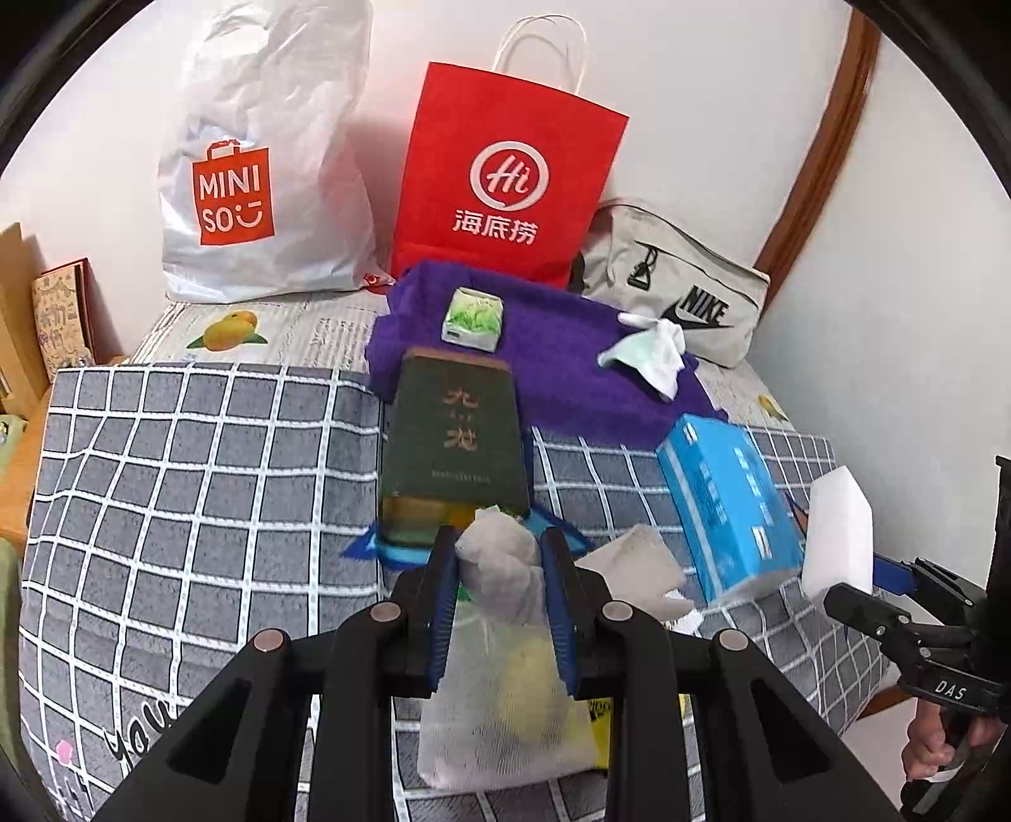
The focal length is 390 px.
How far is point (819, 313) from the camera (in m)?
0.541
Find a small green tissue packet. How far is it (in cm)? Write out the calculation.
Position in the image: (472, 324)
Opposite edges: (447, 312), (502, 326)
Apparent span = √((502 − 447)² + (326 − 312)²) = 57 px
Actual span ≈ 5.6 cm
Distance = focal length × actual span / apparent span = 390 × 5.6 / 57 = 38.3 cm
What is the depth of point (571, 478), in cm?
29.7
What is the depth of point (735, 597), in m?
0.244
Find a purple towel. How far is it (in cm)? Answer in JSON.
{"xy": [556, 332], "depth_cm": 44.2}
